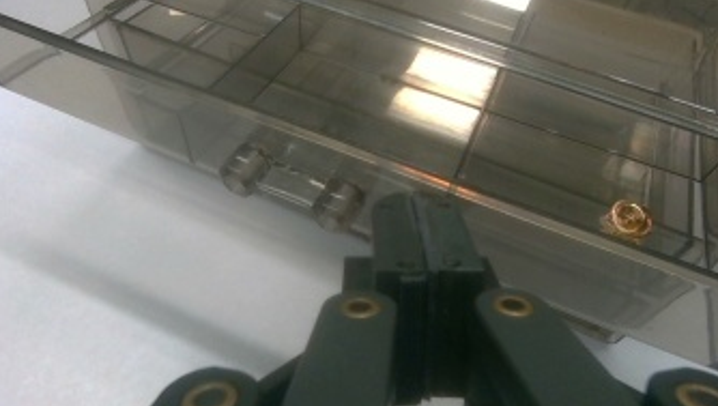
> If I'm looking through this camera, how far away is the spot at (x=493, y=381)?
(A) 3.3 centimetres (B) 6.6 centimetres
(B) 6.6 centimetres
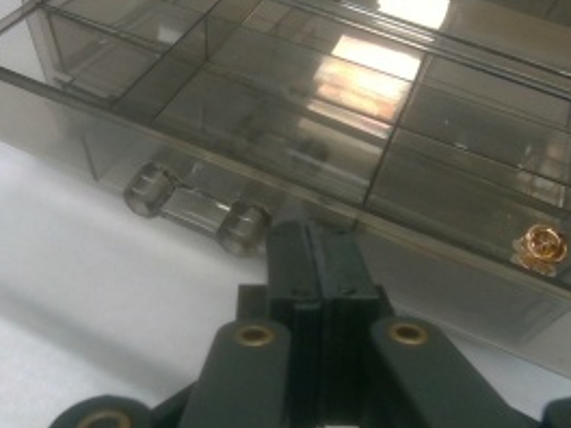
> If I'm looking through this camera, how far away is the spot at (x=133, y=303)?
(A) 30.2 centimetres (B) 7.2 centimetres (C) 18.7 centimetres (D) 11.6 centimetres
(C) 18.7 centimetres
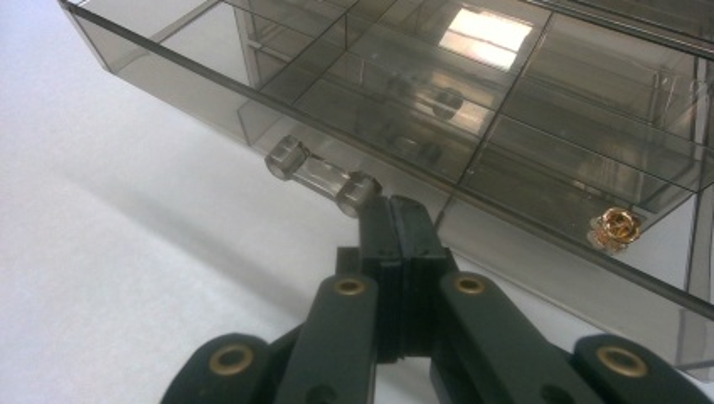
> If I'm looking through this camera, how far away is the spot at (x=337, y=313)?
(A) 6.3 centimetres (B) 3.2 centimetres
(A) 6.3 centimetres
